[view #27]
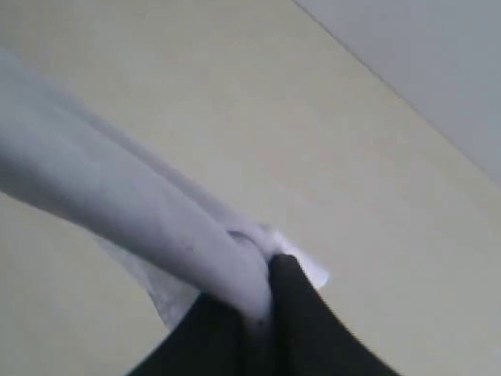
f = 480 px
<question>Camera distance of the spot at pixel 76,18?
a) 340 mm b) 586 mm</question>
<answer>b) 586 mm</answer>
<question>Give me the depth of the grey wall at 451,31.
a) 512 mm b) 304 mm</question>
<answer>a) 512 mm</answer>
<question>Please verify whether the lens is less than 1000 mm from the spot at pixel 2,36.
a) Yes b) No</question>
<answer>a) Yes</answer>
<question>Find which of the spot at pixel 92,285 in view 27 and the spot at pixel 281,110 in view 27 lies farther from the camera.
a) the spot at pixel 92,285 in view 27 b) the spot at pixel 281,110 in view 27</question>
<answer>b) the spot at pixel 281,110 in view 27</answer>
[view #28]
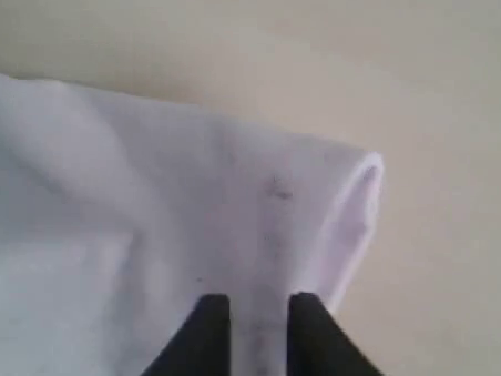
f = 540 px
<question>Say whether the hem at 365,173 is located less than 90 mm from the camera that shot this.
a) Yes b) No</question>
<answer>b) No</answer>
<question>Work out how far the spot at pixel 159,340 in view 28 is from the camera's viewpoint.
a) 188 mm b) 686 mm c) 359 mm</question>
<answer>a) 188 mm</answer>
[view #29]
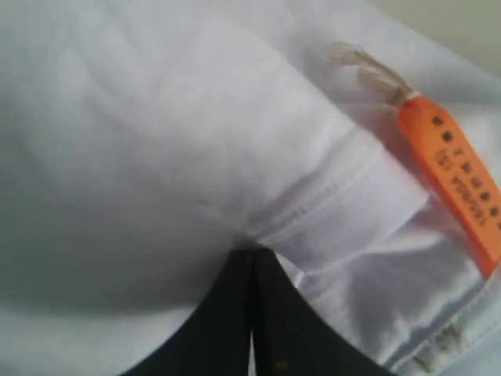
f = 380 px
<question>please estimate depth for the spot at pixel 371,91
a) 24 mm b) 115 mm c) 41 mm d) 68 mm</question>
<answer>b) 115 mm</answer>
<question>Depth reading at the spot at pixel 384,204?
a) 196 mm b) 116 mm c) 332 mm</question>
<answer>b) 116 mm</answer>
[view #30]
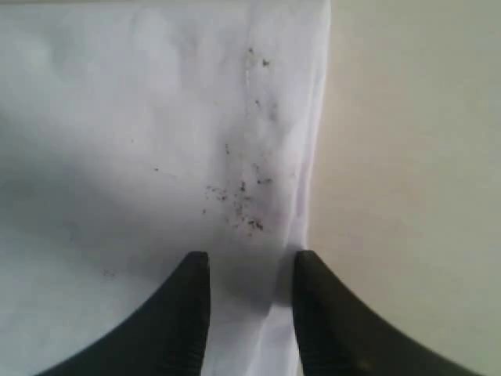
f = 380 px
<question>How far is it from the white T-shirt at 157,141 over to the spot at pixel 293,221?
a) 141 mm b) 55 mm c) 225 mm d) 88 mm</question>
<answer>b) 55 mm</answer>
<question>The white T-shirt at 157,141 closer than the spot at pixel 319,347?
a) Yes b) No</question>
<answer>b) No</answer>
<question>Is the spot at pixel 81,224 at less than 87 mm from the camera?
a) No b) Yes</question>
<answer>a) No</answer>
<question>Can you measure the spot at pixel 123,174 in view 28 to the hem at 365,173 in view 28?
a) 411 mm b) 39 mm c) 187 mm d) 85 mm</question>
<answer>d) 85 mm</answer>
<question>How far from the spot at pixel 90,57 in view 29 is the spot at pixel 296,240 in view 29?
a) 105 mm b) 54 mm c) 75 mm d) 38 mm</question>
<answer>c) 75 mm</answer>
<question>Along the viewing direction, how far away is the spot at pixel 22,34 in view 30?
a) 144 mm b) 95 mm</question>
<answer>a) 144 mm</answer>
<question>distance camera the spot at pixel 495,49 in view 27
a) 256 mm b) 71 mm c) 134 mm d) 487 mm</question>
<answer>d) 487 mm</answer>
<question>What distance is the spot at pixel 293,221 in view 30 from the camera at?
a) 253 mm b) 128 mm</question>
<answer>b) 128 mm</answer>
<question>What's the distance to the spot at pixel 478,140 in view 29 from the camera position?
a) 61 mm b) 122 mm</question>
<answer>b) 122 mm</answer>
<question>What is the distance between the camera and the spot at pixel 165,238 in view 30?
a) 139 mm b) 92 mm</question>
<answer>a) 139 mm</answer>
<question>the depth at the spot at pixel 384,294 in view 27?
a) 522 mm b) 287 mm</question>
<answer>a) 522 mm</answer>
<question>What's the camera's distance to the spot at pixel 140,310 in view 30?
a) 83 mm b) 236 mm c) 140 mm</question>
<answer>a) 83 mm</answer>
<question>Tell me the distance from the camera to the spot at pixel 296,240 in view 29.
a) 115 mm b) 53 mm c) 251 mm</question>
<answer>a) 115 mm</answer>
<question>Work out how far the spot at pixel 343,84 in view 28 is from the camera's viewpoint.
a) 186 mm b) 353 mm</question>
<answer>a) 186 mm</answer>
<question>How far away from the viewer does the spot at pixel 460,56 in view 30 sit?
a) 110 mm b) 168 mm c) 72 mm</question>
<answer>a) 110 mm</answer>
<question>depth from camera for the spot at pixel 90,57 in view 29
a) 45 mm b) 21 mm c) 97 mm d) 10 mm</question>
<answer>c) 97 mm</answer>
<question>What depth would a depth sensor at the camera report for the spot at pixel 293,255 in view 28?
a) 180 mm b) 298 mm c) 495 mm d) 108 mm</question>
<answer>a) 180 mm</answer>
